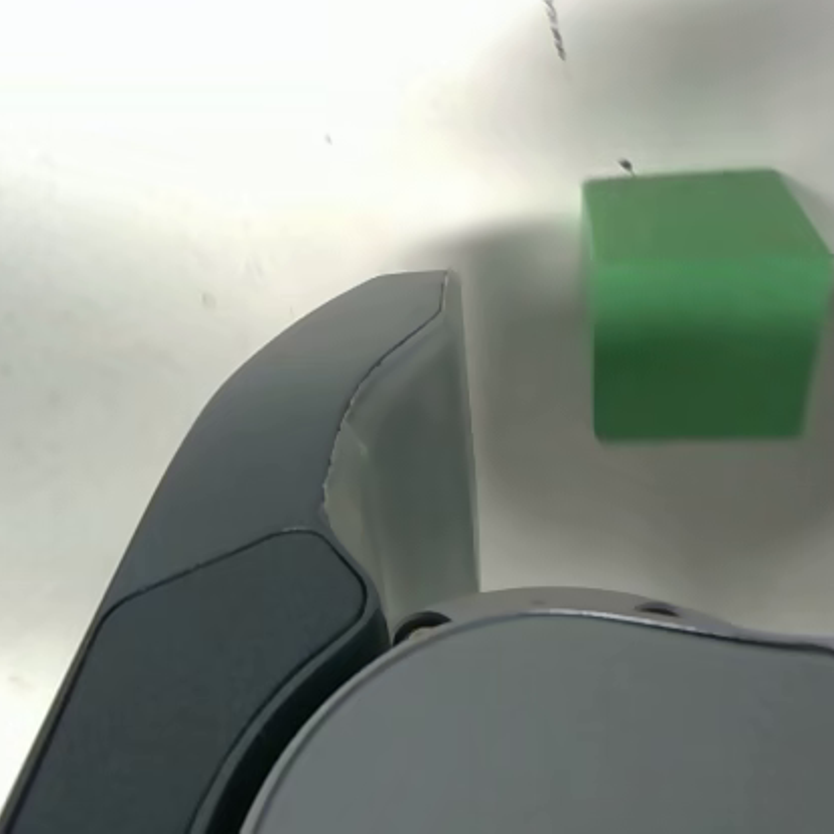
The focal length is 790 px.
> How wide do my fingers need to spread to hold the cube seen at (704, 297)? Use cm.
About 4.0 cm, judging by the image.
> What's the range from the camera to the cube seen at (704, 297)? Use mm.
It's about 134 mm away.
